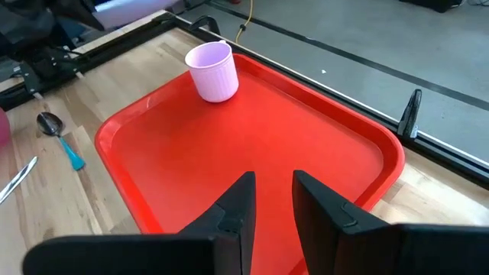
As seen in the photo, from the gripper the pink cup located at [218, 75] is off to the left.
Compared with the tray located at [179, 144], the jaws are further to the right in the image.
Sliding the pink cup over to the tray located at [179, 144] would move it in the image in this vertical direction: down.
